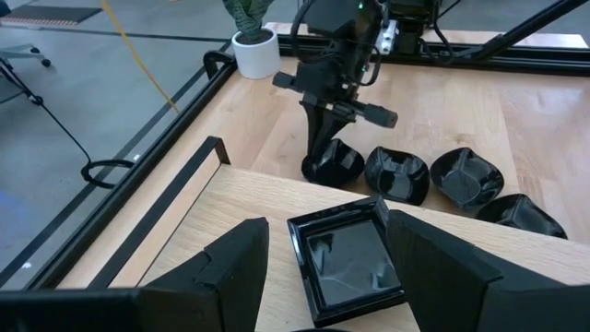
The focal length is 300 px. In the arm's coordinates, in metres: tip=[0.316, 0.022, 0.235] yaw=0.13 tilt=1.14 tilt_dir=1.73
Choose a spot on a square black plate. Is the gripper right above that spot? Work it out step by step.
Square black plate: at (351, 282)
Spot straight below the gripper: (323, 300)
Error right in the picture ≈ 0.015 m
Error up in the picture ≈ 0.009 m
Picture right, in the arm's axes = (cos(yaw), sin(yaw)) = (cos(0.13), sin(0.13)) = (0.992, 0.130)
Picture up, in the arm's axes = (-sin(yaw), cos(yaw)) = (-0.130, 0.992)
Move = error right × picture right + error up × picture up = 0.015 × (0.992, 0.130) + 0.009 × (-0.130, 0.992) = (0.014, 0.011) m
Target = tip + move = (0.316, 0.022) + (0.014, 0.011) = (0.330, 0.033) m
Length of the move = √(0.014² + 0.011²) = 0.018 m
Lined up (within 0.02 m)? 0.018 < 0.02, so yes
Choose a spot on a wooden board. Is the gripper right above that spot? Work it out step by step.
Wooden board: at (244, 194)
Spot straight below the gripper: (323, 300)
Error right in the picture ≈ -0.059 m
Error up in the picture ≈ 0.093 m
Picture right, in the arm's axes = (cos(yaw), sin(yaw)) = (cos(0.13), sin(0.13)) = (0.992, 0.130)
Picture up, in the arm's axes = (-sin(yaw), cos(yaw)) = (-0.130, 0.992)
Move = error right × picture right + error up × picture up = -0.059 × (0.992, 0.130) + 0.093 × (-0.130, 0.992) = (-0.071, 0.085) m
Target = tip + move = (0.316, 0.022) + (-0.071, 0.085) = (0.245, 0.107) m
Length of the move = √((-0.071)² + 0.085²) = 0.111 m
Lined up (within 0.02 m)? 0.111 ≥ 0.02, so no
